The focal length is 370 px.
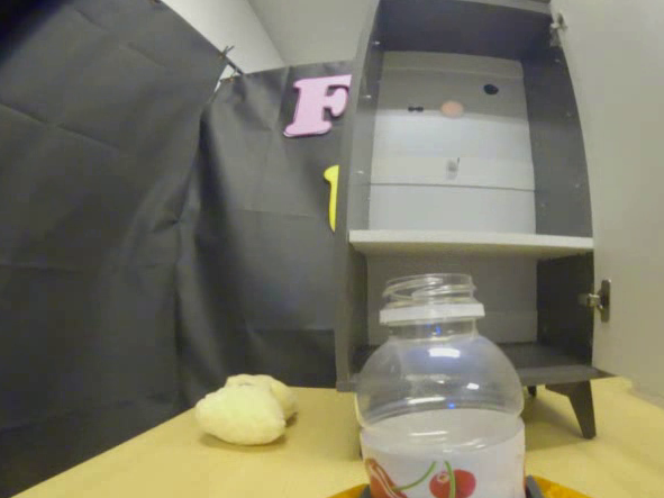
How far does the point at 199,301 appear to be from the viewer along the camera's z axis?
1.11m

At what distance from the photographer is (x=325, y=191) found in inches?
46.16

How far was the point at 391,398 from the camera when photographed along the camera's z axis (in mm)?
102

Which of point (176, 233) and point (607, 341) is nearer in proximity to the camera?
point (607, 341)

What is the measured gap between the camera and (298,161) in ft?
4.02

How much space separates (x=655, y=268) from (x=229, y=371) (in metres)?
1.12

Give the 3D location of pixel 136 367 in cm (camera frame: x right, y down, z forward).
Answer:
(-59.8, 34.2, 88.9)

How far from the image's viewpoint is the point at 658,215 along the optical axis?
271mm

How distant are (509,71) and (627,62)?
53.4 cm

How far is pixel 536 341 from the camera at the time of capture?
2.070 ft

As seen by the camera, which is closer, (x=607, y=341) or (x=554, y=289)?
(x=607, y=341)

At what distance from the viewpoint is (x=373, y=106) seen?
681 millimetres

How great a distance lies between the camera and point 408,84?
31.54 inches

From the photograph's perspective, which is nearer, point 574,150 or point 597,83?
point 597,83

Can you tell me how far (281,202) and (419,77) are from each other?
60.8 cm

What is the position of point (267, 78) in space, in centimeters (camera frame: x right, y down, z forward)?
(-33.3, -83.4, 139.7)

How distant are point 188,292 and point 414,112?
886 millimetres

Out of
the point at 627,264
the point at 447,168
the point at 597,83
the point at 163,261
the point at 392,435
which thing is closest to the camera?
the point at 392,435

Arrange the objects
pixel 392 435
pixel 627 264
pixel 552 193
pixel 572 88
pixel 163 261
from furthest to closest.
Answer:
pixel 163 261 → pixel 552 193 → pixel 572 88 → pixel 627 264 → pixel 392 435

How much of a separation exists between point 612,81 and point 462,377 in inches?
20.62

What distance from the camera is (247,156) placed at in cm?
124.1

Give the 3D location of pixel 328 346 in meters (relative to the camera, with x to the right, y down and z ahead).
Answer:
(-0.018, 0.320, 1.018)

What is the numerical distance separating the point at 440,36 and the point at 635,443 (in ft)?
3.44
